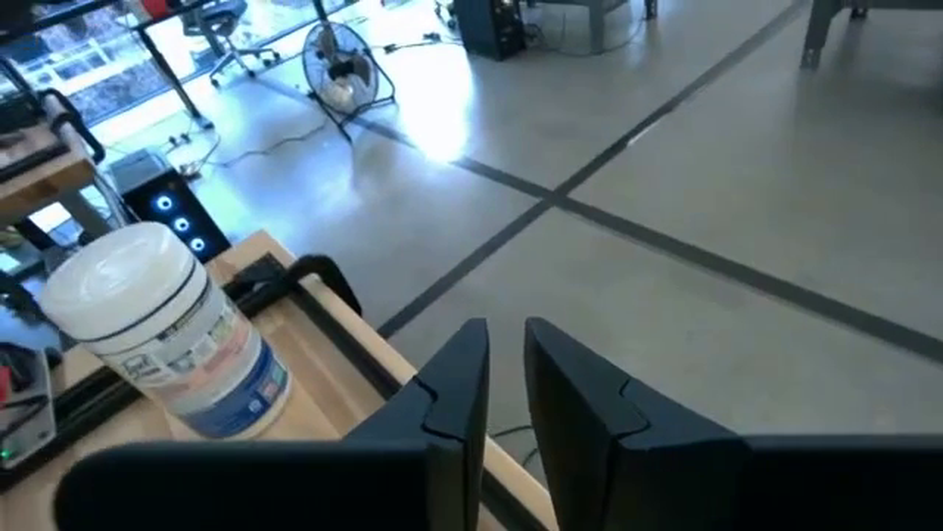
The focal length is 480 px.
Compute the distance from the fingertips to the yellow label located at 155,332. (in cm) 37.3
